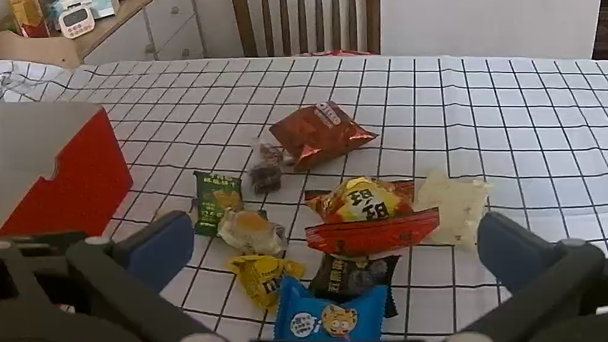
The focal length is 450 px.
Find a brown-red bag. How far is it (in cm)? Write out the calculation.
Position in the image: (318, 132)
Opposite edges: (310, 106), (334, 158)
Size in the image = √((334 - 310)² + (158 - 106)²) = 57 px
Physical size ≈ 6.4 cm
Depth = focal length × physical size / size in the image = 450 × 6.4 / 57 = 50.5 cm
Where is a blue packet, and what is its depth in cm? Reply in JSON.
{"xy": [305, 317], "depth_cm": 30.1}
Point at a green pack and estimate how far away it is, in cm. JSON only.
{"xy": [217, 193], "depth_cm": 44.2}
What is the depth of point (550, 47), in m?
1.318
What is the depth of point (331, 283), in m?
0.338
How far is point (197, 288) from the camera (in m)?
0.368
